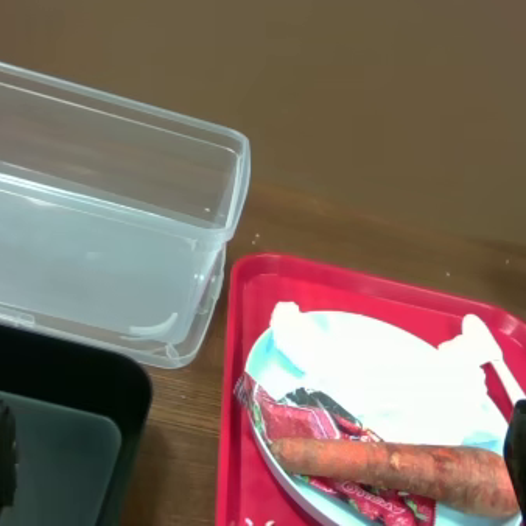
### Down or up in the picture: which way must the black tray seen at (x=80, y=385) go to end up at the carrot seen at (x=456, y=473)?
down

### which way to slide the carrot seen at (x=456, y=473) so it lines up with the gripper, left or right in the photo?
left

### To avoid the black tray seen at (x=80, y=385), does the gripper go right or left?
right

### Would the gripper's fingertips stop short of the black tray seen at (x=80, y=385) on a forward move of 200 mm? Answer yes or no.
no

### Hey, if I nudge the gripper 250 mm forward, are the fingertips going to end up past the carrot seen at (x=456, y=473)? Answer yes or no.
yes

